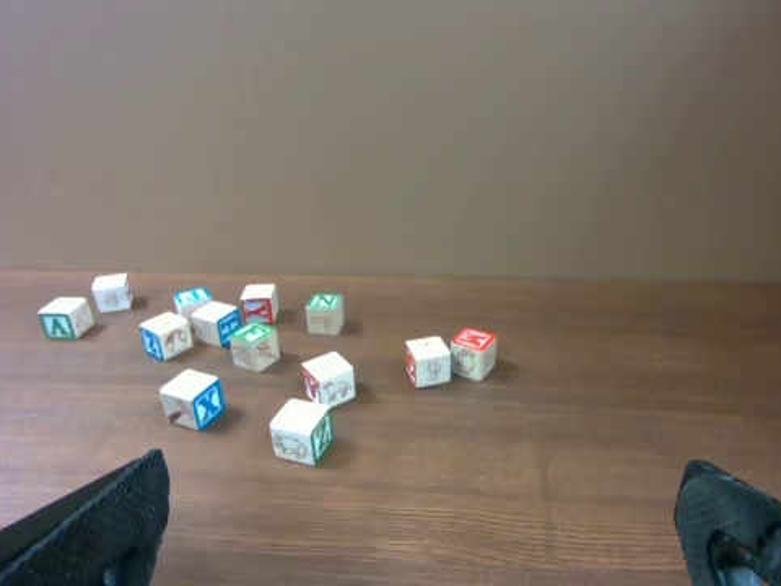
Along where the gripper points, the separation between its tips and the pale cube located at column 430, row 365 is 29.0 cm.
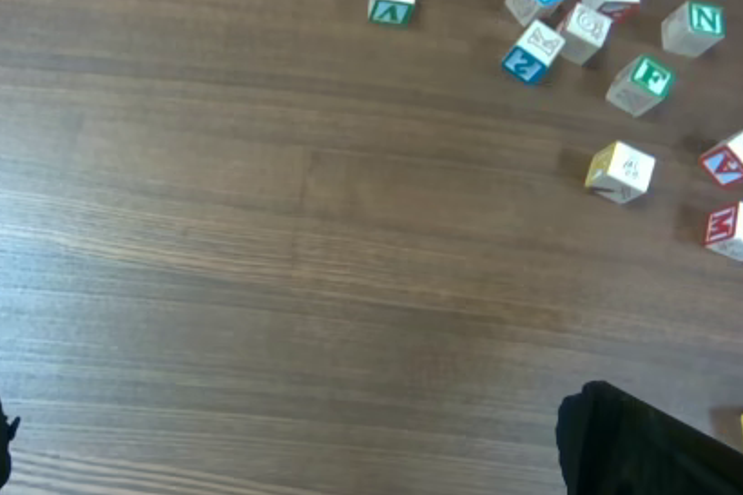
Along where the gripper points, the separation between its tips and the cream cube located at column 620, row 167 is 31.4 cm.
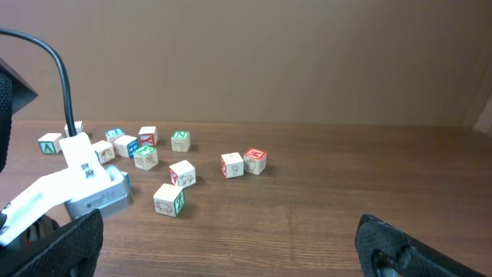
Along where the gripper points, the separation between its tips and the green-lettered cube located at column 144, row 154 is 31.2 cm.
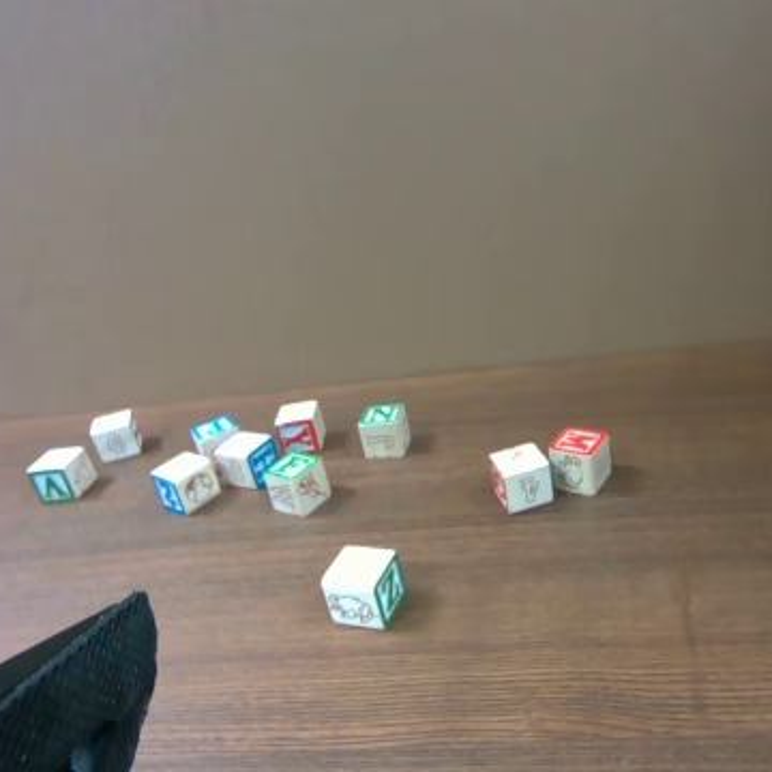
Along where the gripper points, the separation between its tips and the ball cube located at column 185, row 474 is 33.4 cm.
